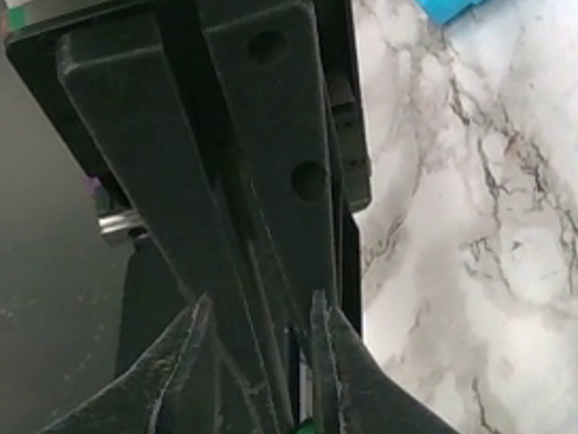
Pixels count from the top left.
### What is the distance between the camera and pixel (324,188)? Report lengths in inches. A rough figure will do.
That's 7 inches.

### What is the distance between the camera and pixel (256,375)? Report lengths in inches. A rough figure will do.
That's 8 inches.

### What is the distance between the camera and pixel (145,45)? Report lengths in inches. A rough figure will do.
That's 6 inches.

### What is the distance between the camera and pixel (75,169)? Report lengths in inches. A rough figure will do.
That's 24 inches.

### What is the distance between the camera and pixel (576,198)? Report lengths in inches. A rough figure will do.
That's 13 inches.

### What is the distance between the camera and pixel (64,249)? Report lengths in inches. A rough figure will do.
That's 22 inches.

